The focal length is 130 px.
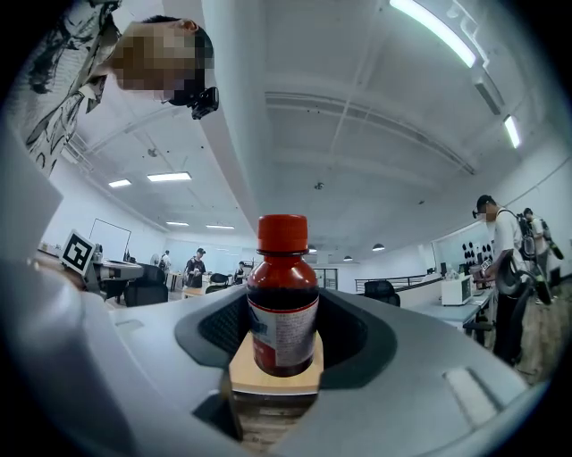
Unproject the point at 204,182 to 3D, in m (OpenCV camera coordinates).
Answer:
(-2.495, -1.259, 3.682)

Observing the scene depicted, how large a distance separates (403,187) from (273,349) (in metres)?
4.892

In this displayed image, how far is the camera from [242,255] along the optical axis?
5867mm

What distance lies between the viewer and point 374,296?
1084 millimetres

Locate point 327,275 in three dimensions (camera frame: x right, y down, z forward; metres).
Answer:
(2.365, 2.941, 7.205)

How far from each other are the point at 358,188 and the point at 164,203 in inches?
296.94

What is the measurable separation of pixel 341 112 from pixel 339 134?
1.957ft

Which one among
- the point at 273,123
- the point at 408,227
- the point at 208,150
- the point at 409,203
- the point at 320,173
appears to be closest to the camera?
the point at 273,123

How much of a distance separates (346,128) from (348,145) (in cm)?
40.4

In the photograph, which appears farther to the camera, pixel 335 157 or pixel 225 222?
pixel 225 222

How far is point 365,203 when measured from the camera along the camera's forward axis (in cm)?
424.9

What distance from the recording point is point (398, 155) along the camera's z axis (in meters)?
2.339

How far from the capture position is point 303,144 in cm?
248.2

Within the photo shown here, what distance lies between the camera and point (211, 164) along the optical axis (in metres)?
3.032

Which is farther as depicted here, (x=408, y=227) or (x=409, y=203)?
(x=408, y=227)

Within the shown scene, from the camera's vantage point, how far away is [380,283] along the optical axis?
1140mm

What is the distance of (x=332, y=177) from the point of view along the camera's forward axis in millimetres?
3298

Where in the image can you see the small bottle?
[283, 304]
